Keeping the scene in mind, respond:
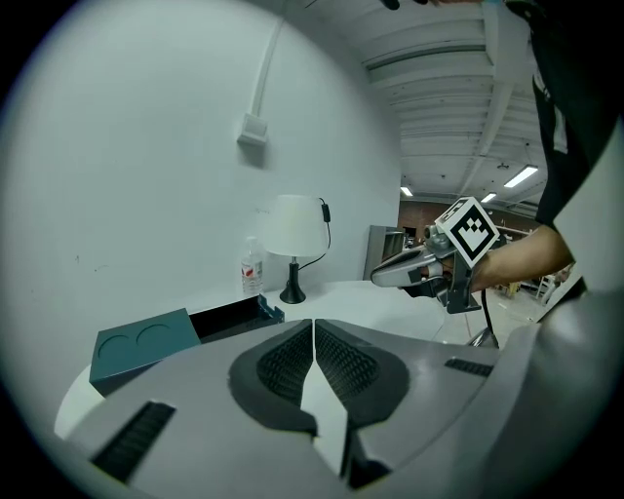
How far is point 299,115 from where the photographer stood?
1.623 feet

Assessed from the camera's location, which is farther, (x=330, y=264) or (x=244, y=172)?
(x=330, y=264)

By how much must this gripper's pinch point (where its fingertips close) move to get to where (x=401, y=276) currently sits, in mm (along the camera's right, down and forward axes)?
(119, -16, 76)

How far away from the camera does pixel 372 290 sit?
24.84 inches

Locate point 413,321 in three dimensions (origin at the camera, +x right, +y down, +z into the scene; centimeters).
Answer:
(34.4, 24.0, 40.6)

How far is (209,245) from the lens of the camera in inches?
15.19

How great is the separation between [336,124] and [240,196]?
2.219 ft

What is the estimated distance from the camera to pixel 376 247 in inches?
44.42

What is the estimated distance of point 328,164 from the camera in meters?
0.672

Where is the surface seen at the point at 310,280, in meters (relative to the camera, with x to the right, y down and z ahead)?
(-0.003, 0.156, 0.736)

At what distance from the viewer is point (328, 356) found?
86mm

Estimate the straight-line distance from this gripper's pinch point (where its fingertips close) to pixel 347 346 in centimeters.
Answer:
4.1

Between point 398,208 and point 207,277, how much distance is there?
6.906 ft

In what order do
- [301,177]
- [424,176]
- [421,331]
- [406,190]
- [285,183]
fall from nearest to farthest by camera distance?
[421,331] → [285,183] → [301,177] → [424,176] → [406,190]

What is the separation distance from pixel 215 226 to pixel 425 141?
10.258ft

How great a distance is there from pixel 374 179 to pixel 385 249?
0.601 m

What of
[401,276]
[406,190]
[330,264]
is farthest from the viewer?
[406,190]

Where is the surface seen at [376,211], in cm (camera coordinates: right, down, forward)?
(57.9, -33.2, 121.2)

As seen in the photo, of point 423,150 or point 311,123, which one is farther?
point 423,150

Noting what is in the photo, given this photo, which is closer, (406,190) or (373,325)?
(373,325)

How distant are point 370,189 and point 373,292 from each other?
0.810m

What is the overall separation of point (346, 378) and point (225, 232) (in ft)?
1.528

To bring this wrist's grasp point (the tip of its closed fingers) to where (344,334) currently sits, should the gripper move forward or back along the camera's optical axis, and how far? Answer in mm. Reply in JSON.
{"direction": "back", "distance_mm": 31}

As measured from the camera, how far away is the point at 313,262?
0.715 metres

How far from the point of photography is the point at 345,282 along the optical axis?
71.9cm

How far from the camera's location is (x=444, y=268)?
0.155 m

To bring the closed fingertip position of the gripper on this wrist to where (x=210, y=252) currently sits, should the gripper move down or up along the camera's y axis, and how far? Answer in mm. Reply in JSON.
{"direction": "up", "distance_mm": 43}
